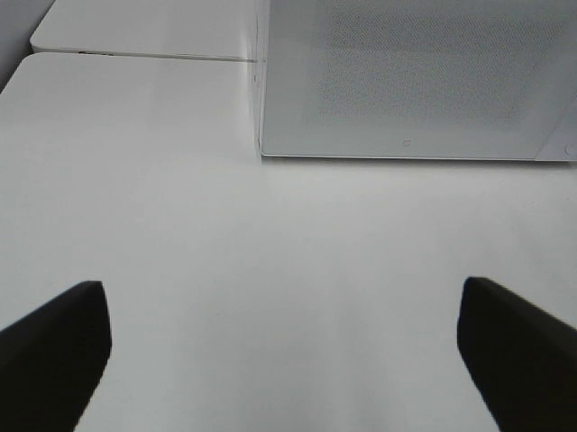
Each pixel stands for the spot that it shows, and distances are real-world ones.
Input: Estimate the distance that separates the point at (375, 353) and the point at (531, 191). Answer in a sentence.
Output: A string stretched from the point at (375, 353) to the point at (531, 191) would measure 29.5 centimeters.
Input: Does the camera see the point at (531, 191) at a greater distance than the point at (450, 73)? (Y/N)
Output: Y
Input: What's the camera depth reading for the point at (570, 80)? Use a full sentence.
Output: The distance between the camera and the point at (570, 80) comes out to 45.4 centimeters.
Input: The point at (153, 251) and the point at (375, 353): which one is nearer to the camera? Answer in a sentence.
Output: Between the point at (375, 353) and the point at (153, 251), the nearer to the camera turns out to be the point at (375, 353).
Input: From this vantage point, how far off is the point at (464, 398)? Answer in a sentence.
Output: Measured from the camera, the point at (464, 398) is 35.8 centimeters away.
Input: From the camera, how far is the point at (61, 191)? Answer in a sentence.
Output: The point at (61, 191) has a depth from the camera of 48.1 centimeters.
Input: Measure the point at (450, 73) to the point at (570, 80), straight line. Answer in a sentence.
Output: The distance separating the point at (450, 73) and the point at (570, 80) is roughly 12.5 centimeters.
